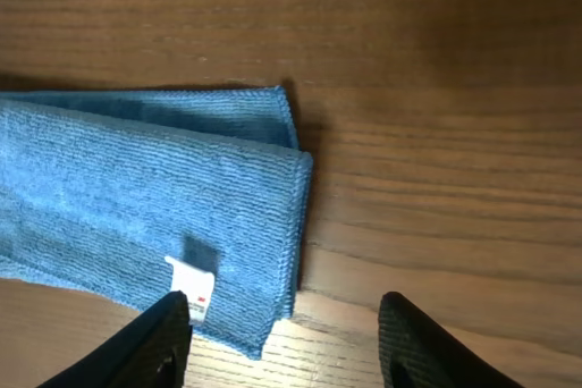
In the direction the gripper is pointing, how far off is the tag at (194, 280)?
Estimated 7.0 centimetres.
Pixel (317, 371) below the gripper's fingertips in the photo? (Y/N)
Y.
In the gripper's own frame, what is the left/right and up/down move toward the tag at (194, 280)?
You'd move 4.1 centimetres to the left and 4.3 centimetres down.
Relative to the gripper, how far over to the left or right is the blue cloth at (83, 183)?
I'd say 9.7 centimetres to the left.
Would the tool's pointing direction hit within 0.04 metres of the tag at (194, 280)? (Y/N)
N
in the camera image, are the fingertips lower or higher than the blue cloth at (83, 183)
The fingertips are lower in the camera image.
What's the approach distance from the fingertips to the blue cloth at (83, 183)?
Approx. 9.2 centimetres.
